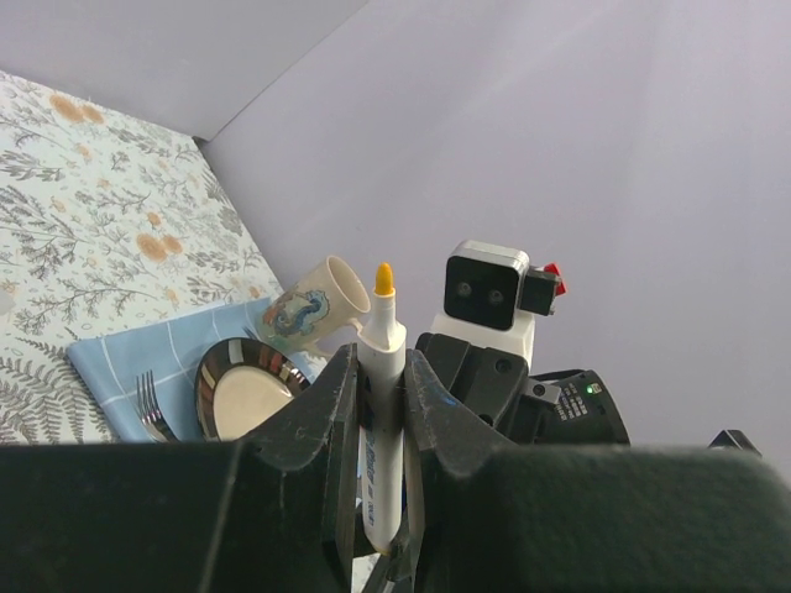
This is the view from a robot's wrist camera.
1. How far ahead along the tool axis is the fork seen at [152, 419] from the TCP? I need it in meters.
0.111 m along the approach axis.
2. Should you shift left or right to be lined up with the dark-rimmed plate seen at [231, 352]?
For the dark-rimmed plate seen at [231, 352], it's left.
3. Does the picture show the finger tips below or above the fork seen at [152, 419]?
In the picture, the finger tips are above the fork seen at [152, 419].
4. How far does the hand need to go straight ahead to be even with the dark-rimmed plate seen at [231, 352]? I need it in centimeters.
Estimated 22.3 cm.
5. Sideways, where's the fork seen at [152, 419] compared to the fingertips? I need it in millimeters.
Maybe 208 mm left.
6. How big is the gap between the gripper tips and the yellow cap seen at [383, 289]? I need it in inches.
The gap is 1.7 in.
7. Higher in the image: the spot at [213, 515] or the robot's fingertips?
In the image, the robot's fingertips appear higher than the spot at [213, 515].
